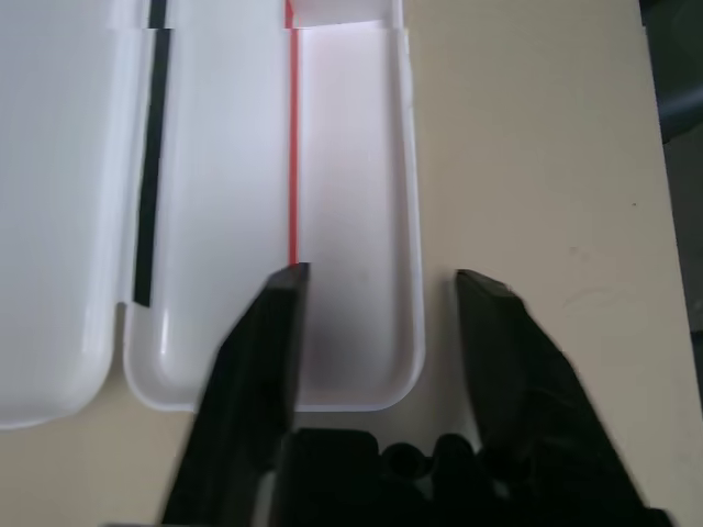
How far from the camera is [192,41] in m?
0.153

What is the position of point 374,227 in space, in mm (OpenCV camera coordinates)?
(7, -12, 133)

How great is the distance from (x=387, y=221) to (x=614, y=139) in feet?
0.250

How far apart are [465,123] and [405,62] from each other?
30 mm

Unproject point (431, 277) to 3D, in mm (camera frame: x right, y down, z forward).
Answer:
(24, 4, 131)

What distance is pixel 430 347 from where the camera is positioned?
12.6 centimetres

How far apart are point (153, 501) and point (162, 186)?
94 millimetres

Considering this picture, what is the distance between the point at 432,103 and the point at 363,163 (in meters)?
0.032

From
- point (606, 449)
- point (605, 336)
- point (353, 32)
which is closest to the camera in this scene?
point (606, 449)

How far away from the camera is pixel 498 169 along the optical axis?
0.137 meters

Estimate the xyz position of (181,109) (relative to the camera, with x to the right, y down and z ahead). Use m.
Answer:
(-0.058, -0.053, 0.147)

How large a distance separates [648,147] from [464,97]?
0.194 feet

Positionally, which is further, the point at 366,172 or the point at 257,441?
the point at 366,172

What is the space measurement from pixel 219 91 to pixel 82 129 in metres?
0.044

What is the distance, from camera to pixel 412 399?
0.122 metres

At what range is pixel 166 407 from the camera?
122mm

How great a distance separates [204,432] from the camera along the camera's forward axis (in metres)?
0.063

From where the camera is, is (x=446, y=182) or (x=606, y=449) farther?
(x=446, y=182)

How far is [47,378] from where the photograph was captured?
0.117 metres

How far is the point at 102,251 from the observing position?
0.416 feet

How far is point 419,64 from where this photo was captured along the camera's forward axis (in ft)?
0.485

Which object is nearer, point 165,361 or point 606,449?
point 606,449

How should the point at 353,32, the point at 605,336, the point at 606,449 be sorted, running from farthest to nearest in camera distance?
the point at 353,32 → the point at 605,336 → the point at 606,449
